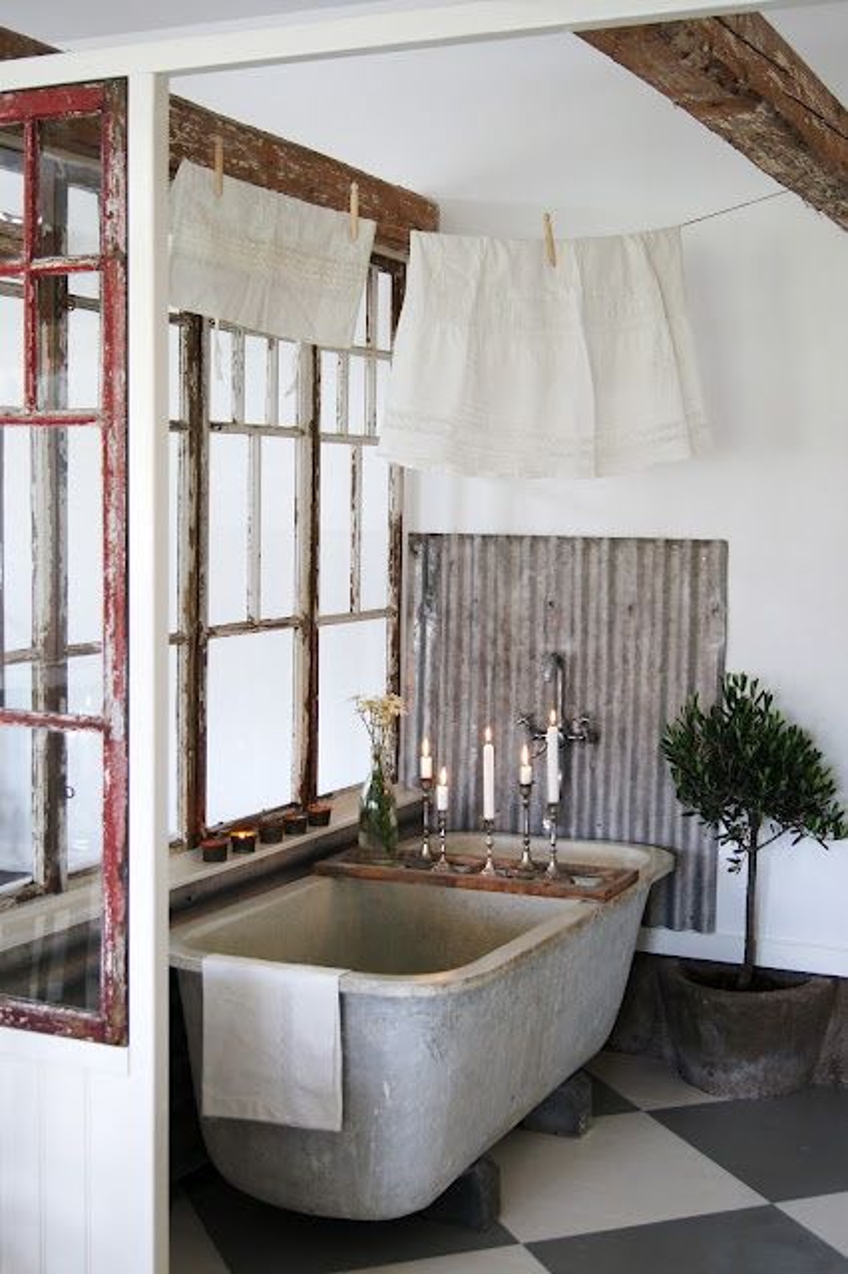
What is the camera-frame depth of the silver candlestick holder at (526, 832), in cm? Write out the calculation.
Opposite edges: (525, 783), (527, 871)
Real size across the line of sight ≈ 24.4 cm
Size in pixels = √((527 - 525)² + (871 - 783)²) = 88 px
Focal length ≈ 1770 px
Depth = focal length × real size / size in pixels = 1770 × 24.4 / 88 = 490.8 cm
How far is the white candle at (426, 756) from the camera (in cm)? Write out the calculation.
Opposite edges: (425, 737), (425, 780)
Real size across the line of sight ≈ 12.1 cm
Size in pixels = 780 - 737 = 43 px
Depth = focal length × real size / size in pixels = 1770 × 12.1 / 43 = 498.1 cm
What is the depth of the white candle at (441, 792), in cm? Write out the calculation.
Opposite edges: (442, 767), (442, 812)
Real size across the line of sight ≈ 12.4 cm
Size in pixels = 812 - 767 = 45 px
Depth = focal length × real size / size in pixels = 1770 × 12.4 / 45 = 487.7 cm
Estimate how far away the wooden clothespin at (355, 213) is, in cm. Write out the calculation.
Opposite edges: (354, 181), (354, 238)
Real size across the line of sight ≈ 13.8 cm
Size in pixels = 238 - 181 = 57 px
Depth = focal length × real size / size in pixels = 1770 × 13.8 / 57 = 428.5 cm
